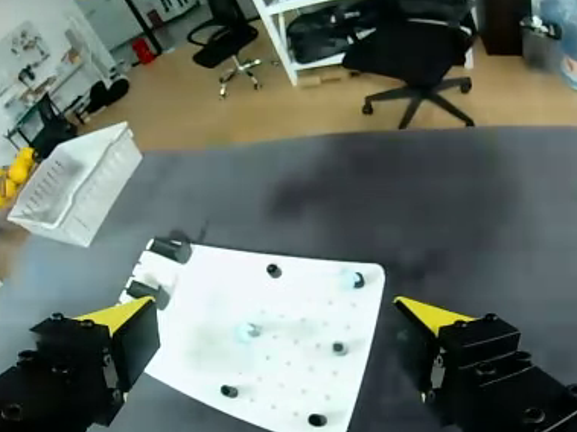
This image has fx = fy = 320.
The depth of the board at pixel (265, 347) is 26.4 cm.
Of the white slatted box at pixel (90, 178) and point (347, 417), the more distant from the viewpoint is the white slatted box at pixel (90, 178).
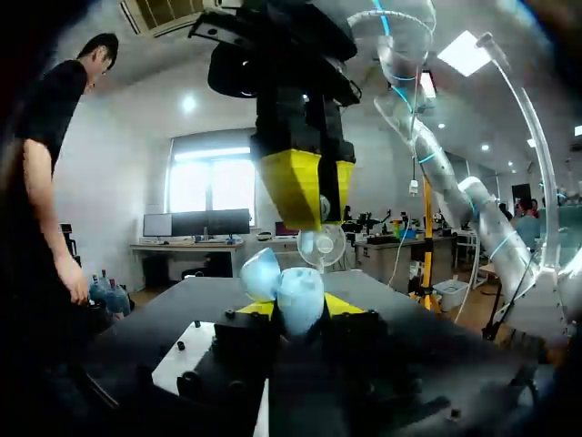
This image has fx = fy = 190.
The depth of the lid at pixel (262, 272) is 10.1 cm.
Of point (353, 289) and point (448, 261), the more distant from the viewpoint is point (448, 261).
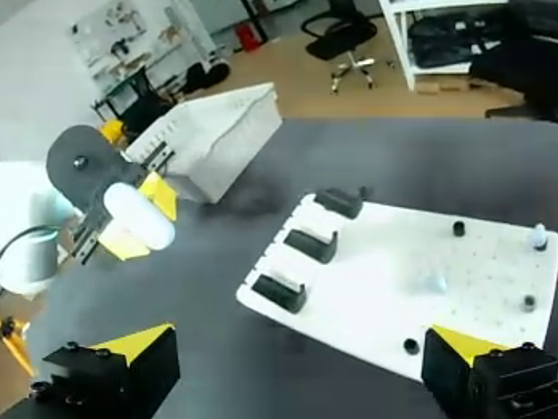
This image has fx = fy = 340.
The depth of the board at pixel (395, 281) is 28.4 cm.
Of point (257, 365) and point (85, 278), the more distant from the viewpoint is point (85, 278).
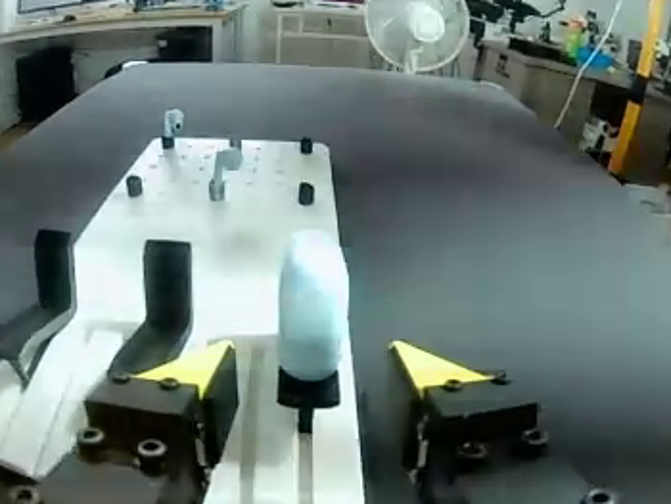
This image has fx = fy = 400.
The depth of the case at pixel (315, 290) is 12.0 cm.
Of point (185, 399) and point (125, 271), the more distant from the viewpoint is point (125, 271).
